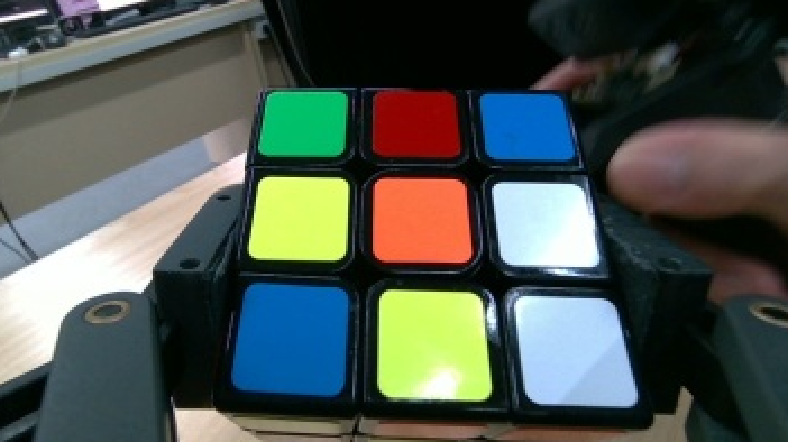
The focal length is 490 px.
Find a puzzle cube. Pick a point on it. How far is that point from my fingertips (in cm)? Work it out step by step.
Where the fingertips would meet: at (397, 219), depth ≈ 11.2 cm
Puzzle cube: at (414, 245), depth ≈ 8.0 cm
Ahead = object depth − fingertip depth = 8.0 − 11.2 = -3.2 cm
Right of the fingertips ≈ 0.0 cm
Down from the fingertips ≈ 0.4 cm
Distance = √(ahead² + right² + down²) = √((-3.2)² + 0.0² + 0.4²) = 3.2 cm
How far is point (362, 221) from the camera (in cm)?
8.2
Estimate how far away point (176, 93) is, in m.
1.692
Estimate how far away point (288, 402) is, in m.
0.069
